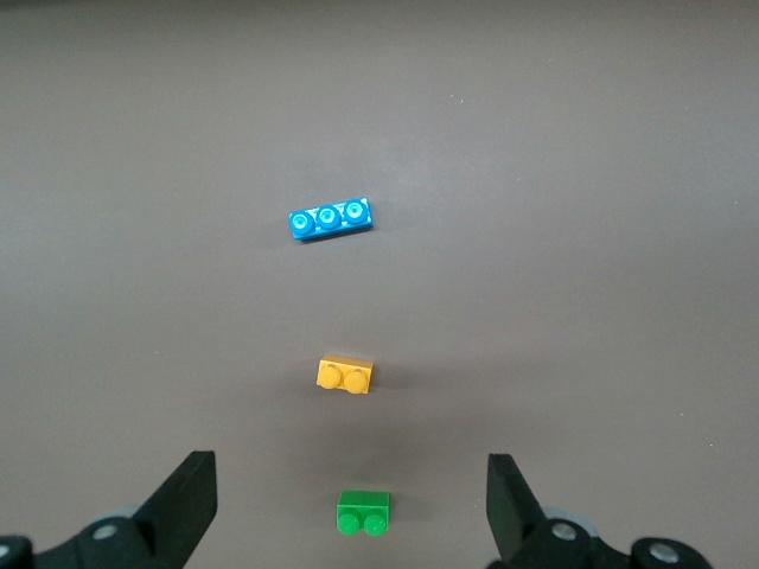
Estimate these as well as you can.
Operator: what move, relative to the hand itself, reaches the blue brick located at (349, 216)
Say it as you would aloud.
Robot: Thirty millimetres left, one hundred fourteen millimetres up, three hundred eighty-one millimetres forward
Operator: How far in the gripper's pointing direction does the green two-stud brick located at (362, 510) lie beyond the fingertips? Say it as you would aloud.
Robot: Three hundred seventy-one millimetres
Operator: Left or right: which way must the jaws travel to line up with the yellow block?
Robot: Left
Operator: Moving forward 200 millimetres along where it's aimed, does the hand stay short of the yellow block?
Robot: Yes
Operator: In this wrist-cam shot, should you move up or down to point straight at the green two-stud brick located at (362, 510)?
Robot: Down
